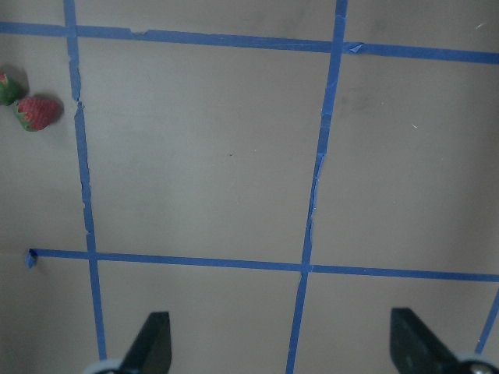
| lens-to-strawberry at pixel 35,113 distance | 33.5 centimetres |
| the strawberry at pixel 35,113 est. width | 3.8 centimetres |
